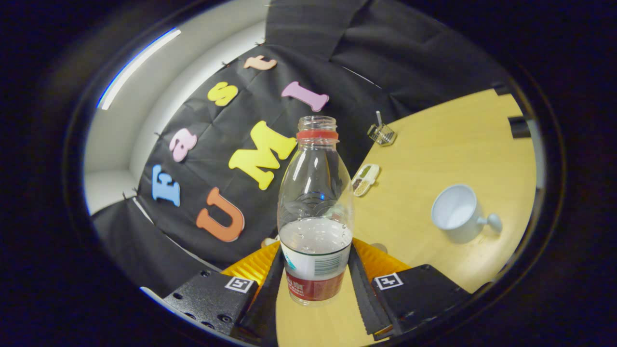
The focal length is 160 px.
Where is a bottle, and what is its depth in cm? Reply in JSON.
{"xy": [315, 207], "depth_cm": 9.9}
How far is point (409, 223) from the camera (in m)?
0.307
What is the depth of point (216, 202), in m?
0.733
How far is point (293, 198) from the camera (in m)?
0.103
